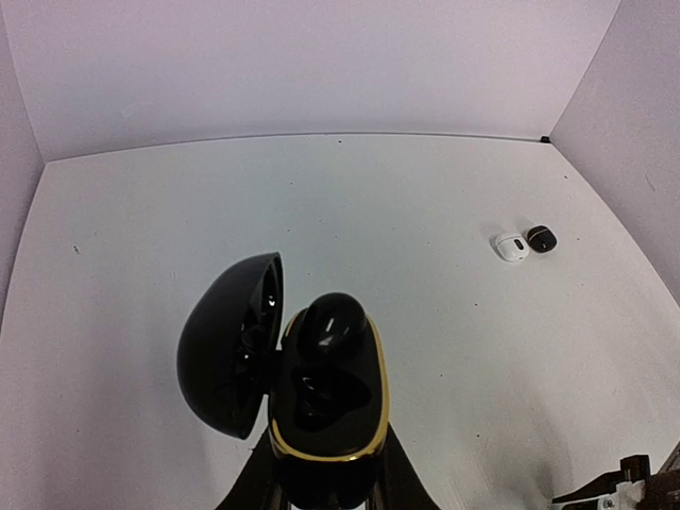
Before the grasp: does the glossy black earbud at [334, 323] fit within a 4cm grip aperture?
Yes

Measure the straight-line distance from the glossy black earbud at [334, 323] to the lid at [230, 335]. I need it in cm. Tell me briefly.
Close to 2.4cm.

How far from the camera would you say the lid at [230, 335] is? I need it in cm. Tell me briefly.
It's roughly 7.3cm from the lens.

